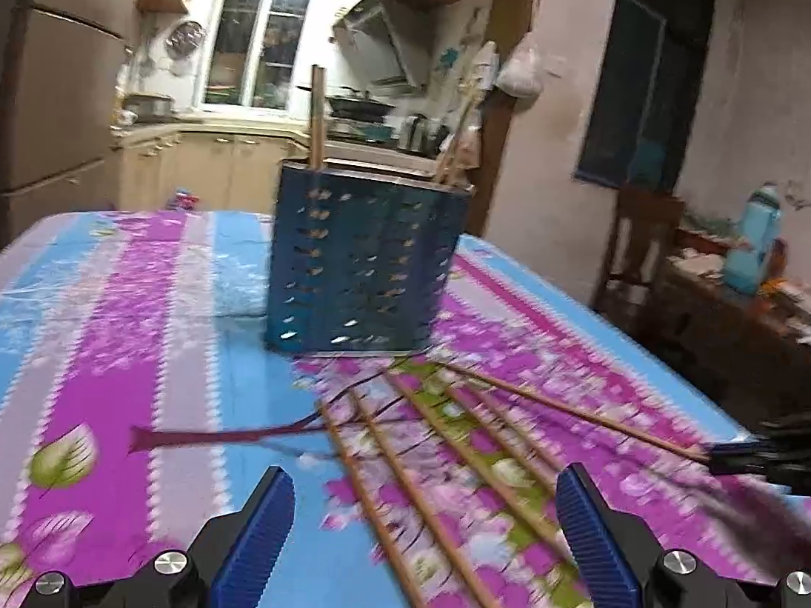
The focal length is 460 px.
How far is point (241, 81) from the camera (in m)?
2.89
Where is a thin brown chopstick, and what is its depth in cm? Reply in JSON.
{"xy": [488, 603], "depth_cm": 18.4}
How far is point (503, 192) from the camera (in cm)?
161.6
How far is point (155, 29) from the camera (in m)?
2.29
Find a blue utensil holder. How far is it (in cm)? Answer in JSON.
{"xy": [364, 243], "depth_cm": 31.2}
